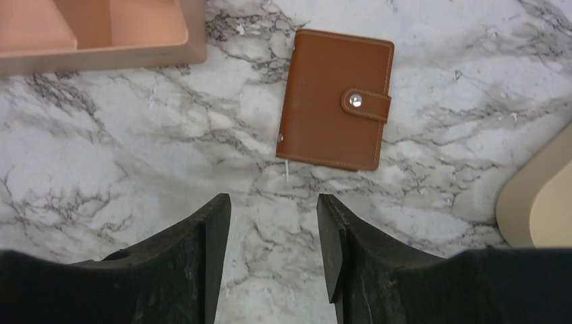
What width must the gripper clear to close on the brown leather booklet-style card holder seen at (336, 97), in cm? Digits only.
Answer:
8.1
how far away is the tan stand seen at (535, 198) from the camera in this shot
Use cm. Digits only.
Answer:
19.8
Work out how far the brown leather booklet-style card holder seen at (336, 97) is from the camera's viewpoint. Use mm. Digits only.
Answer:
229
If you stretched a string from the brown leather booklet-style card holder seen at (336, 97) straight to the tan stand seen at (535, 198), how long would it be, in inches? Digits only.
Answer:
6.1
